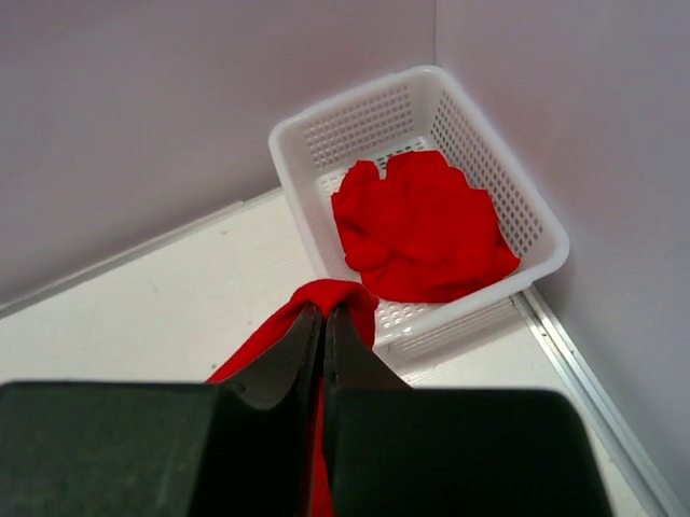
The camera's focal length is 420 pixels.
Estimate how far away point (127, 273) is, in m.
0.655
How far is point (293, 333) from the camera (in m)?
0.110
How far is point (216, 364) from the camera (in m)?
0.565
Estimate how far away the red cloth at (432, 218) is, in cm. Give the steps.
Actual size ≈ 20.1 cm
Edge pixels: (345, 259), (488, 193)
Size in the image = √((488 − 345)² + (259 − 193)²) = 157 px
Depth = focal length × actual size / size in the image = 420 × 20.1 / 157 = 53.8 cm
